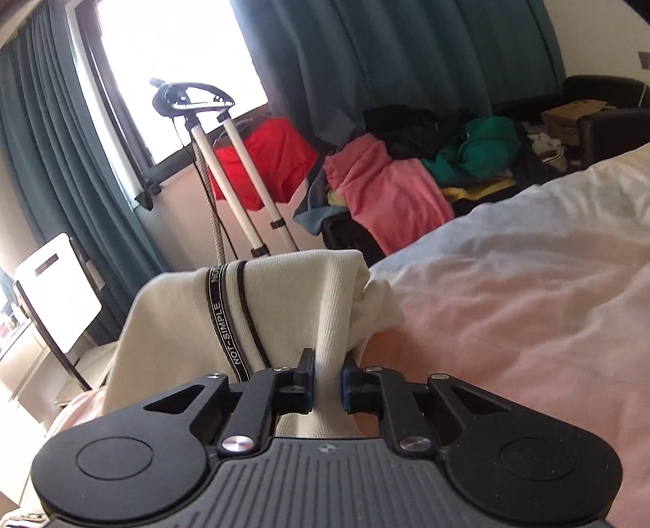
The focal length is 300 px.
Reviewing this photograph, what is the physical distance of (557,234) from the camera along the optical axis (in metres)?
0.223

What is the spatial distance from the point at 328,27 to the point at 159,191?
105.4 cm

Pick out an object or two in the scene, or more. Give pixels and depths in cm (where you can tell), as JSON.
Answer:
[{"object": "white chair", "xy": [52, 292]}, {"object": "garment steamer stand", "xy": [227, 191], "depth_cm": 72.6}]

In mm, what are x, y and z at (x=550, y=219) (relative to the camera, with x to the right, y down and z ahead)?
(223, -64, 241)

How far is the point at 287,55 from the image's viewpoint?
3.067ft

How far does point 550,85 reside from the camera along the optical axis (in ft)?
3.282

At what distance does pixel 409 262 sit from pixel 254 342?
0.582 feet

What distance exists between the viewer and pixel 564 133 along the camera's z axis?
0.764 m

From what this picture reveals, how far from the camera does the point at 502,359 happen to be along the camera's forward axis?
171 millimetres

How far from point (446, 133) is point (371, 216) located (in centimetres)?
36.9

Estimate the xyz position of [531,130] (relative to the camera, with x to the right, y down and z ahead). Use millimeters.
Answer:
(831, -625, 917)

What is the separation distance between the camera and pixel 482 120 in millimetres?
761

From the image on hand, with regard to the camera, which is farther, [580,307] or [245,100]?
[245,100]

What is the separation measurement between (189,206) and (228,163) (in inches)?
20.59

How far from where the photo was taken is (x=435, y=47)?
3.031ft

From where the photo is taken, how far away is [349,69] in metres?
0.985

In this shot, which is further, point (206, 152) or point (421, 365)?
point (206, 152)

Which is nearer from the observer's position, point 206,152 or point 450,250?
point 450,250
